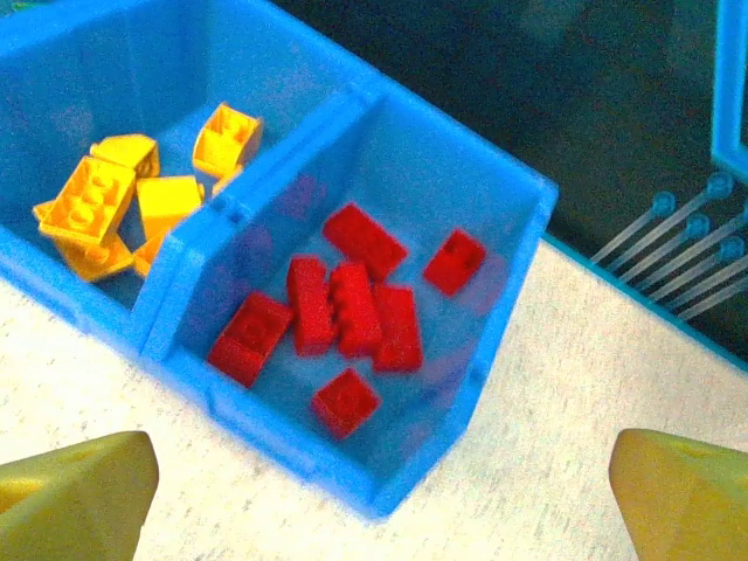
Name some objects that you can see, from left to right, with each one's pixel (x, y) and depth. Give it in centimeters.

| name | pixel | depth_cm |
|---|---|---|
| yellow toy brick | [89, 210] | 27.3 |
| yellow toy brick | [92, 263] | 27.7 |
| yellow toy brick | [137, 152] | 31.8 |
| yellow toy brick | [145, 256] | 29.6 |
| yellow toy brick | [164, 202] | 30.6 |
| yellow toy brick | [229, 138] | 34.1 |
| red toy brick | [243, 347] | 28.5 |
| red toy brick | [306, 285] | 31.1 |
| red toy brick | [345, 403] | 28.6 |
| red toy brick | [355, 316] | 31.0 |
| red toy brick | [359, 237] | 36.0 |
| red toy brick | [400, 350] | 32.2 |
| red toy brick | [459, 258] | 35.9 |
| blue plastic bin | [471, 217] | 35.4 |
| clear plastic stick | [663, 203] | 41.2 |
| clear plastic stick | [692, 276] | 44.5 |
| clear plastic stick | [704, 305] | 46.1 |
| clear plastic stick | [720, 185] | 37.9 |

